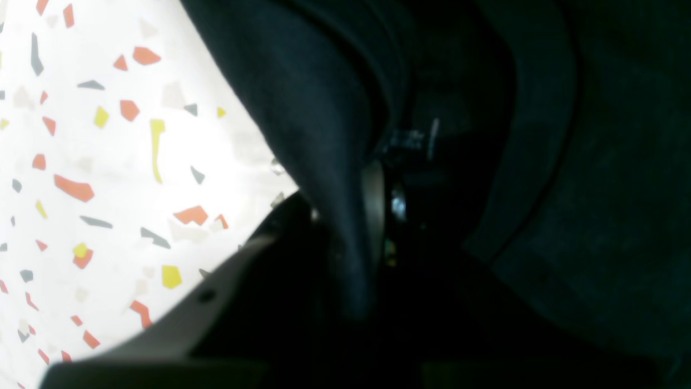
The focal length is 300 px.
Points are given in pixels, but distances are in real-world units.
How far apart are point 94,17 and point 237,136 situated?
69mm

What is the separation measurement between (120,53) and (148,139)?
0.033 metres

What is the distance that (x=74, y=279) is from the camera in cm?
14.6

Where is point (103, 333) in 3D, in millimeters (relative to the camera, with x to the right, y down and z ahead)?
(-120, 69, 151)

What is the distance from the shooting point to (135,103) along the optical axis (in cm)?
12.4

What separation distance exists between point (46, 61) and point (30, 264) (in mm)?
96

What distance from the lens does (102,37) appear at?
4.65 inches

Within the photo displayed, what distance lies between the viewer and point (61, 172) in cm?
13.5

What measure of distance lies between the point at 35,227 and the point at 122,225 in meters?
0.045

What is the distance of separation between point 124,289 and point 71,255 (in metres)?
0.030

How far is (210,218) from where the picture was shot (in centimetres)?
13.0

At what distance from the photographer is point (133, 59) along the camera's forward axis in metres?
0.119

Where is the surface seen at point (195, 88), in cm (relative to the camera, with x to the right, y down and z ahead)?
(-5.8, -4.1, 12.0)

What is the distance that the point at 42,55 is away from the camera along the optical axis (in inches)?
4.83

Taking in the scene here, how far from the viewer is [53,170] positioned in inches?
5.30

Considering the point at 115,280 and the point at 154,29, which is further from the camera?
the point at 115,280

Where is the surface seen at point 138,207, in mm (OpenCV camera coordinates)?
(-91, 6, 134)

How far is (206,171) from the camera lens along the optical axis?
12.6 centimetres

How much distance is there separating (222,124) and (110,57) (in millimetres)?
51
